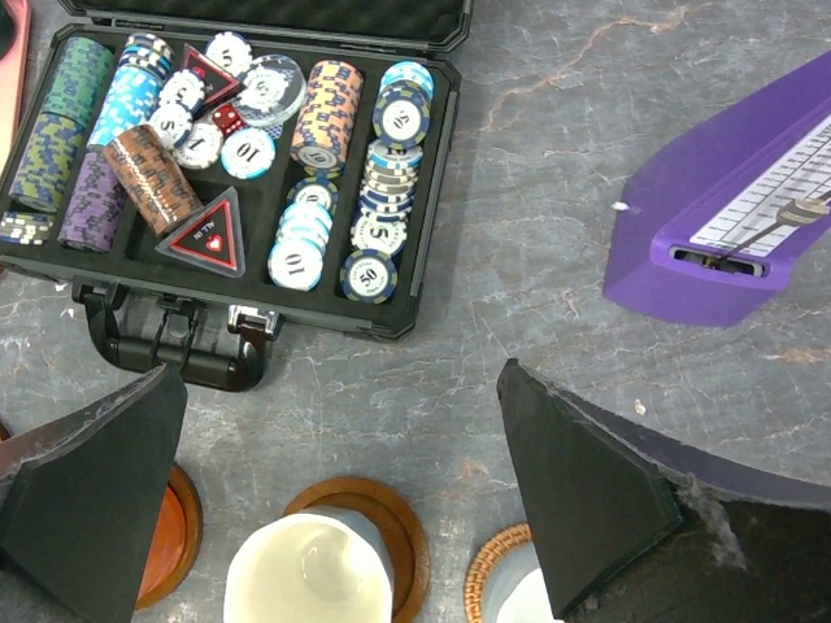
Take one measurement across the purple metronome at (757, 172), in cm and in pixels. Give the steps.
Actual size: about 8.9 cm
Opposite edges: (714, 115), (811, 243)
Size in pixels = sqrt((811 - 714)^2 + (243 - 115)^2) = 161 px
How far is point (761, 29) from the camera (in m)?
0.446
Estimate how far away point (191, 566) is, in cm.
39.1
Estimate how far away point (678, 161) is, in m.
0.343
